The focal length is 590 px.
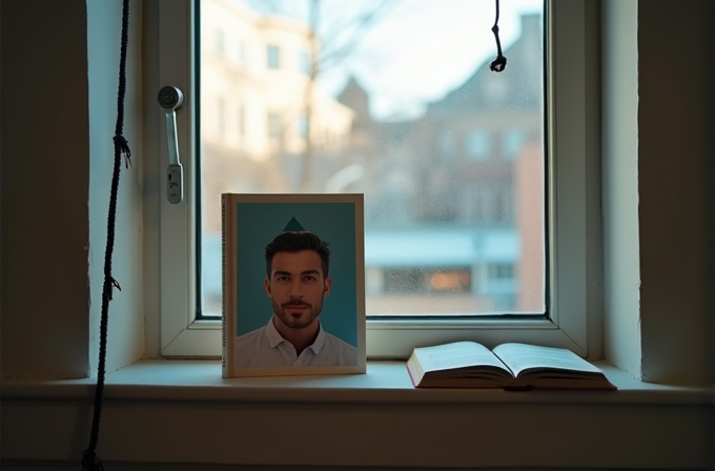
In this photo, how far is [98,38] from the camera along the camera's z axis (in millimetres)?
880

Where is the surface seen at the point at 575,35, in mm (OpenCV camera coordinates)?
(364, -335, 990)

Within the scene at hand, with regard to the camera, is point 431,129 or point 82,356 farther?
point 431,129

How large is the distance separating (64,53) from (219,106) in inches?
9.9

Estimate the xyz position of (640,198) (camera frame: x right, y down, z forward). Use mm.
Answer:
(407, -54, 851)

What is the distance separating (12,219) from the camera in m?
0.86

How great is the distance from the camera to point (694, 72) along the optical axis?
2.78ft

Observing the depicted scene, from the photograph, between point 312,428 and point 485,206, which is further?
point 485,206

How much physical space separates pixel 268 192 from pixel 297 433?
1.31 ft

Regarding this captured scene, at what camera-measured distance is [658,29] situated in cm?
85

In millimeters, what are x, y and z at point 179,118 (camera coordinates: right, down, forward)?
(-303, -199, 1008)

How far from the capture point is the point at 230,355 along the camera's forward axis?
0.89 meters

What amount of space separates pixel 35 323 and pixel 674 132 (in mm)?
959

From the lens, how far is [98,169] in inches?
34.4

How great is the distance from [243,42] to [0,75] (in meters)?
0.37

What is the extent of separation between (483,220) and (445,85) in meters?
0.24

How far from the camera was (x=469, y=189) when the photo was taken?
1016 mm

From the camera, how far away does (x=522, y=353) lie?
89cm

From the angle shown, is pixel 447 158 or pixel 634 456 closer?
pixel 634 456

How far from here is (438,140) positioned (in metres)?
1.02

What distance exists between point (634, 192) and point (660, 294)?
5.9 inches
